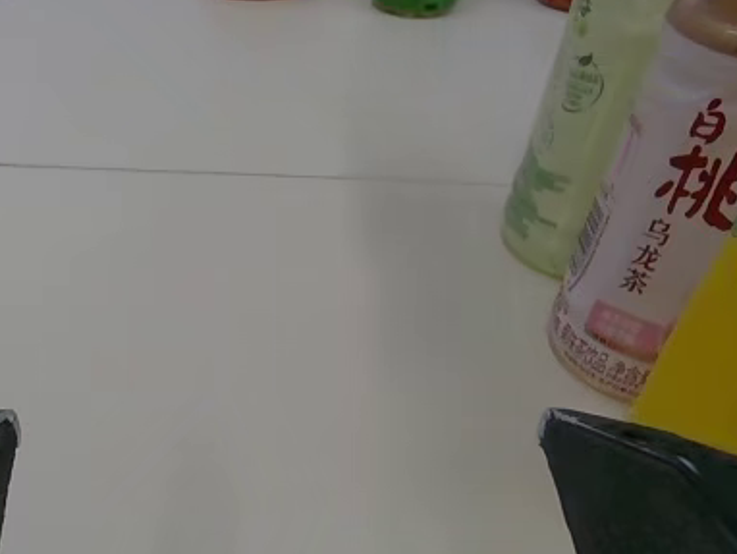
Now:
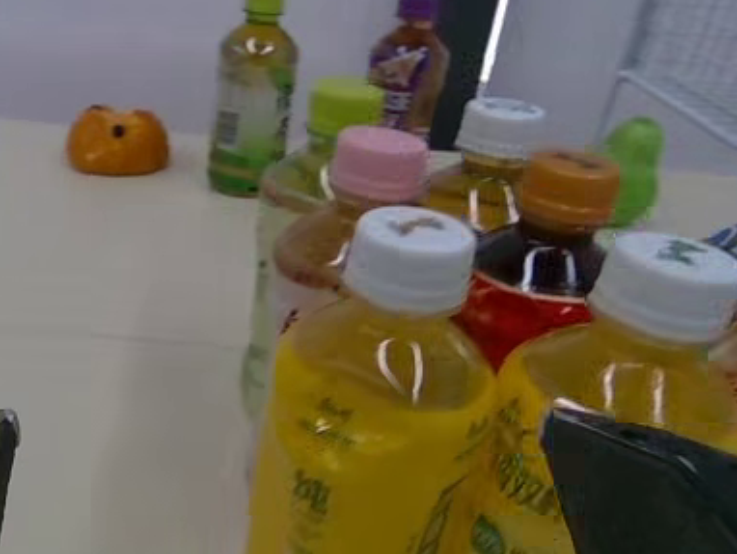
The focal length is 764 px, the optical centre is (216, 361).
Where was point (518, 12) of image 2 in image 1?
out of view
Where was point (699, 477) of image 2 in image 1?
on the gripper
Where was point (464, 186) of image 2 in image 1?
out of view
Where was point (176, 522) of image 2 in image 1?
[483, 391]
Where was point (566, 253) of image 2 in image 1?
out of view
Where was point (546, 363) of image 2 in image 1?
out of view
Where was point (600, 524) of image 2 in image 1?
on the gripper
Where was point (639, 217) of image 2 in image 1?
out of view
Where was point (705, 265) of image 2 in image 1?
out of view
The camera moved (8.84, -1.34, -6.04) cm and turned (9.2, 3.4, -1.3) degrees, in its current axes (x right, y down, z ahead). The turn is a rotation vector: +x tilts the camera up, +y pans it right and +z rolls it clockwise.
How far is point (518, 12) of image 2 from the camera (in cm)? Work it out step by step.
In image 1: out of view, so can't triangulate
Estimated depth ≈ 82.2 cm
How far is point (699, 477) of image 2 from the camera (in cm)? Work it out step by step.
In image 1: it moves with the camera, so can't triangulate
Estimated depth ≈ 7.3 cm
